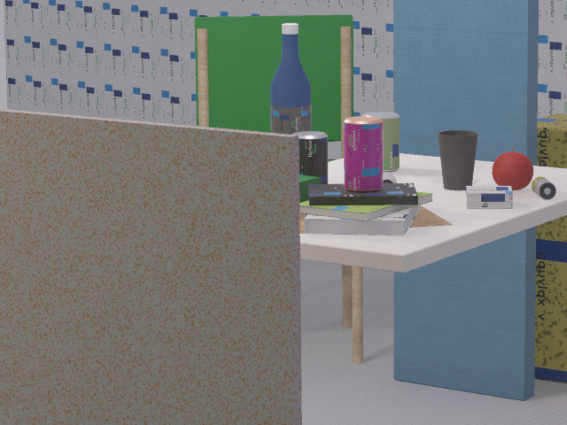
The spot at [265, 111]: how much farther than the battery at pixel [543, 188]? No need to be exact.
1.8 metres.
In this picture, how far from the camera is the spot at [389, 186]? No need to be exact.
3.6 metres.
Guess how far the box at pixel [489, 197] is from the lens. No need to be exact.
3.7 metres.
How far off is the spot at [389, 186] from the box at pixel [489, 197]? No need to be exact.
0.2 metres.
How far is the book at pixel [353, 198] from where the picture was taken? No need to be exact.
3.5 metres.
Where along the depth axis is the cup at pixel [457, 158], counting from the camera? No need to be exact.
3.8 metres.
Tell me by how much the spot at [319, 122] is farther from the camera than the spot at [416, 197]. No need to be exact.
2.1 metres.
